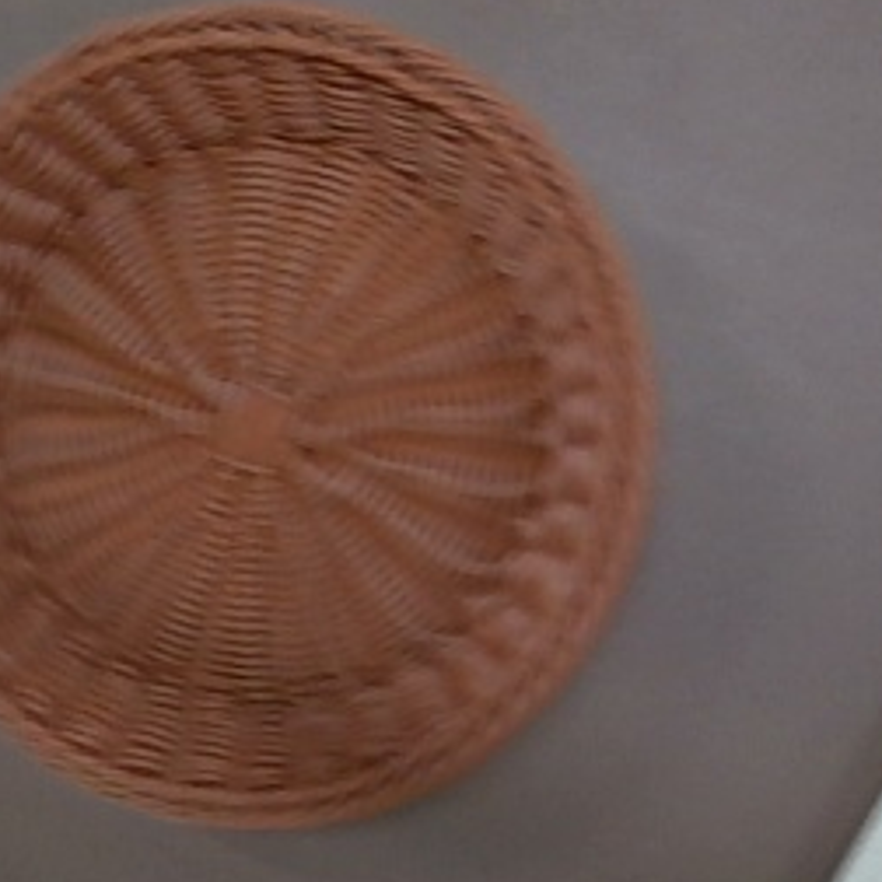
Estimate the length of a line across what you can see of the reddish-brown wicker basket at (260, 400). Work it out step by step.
Actual size: about 28.9 cm
Edges: (255, 5), (255, 824)
Size in the image = 824 - 5 = 819 px
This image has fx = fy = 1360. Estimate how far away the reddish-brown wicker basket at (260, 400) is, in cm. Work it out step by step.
Depth = focal length * actual size / size in the image = 1360 * 28.9 / 819 = 48.0 cm
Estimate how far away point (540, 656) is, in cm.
48.3
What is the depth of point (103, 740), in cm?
52.1
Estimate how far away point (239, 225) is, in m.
0.515
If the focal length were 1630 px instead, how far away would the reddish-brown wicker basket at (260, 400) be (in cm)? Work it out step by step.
Depth = focal length * actual size / size in the image = 1630 * 28.9 / 819 = 57.5 cm
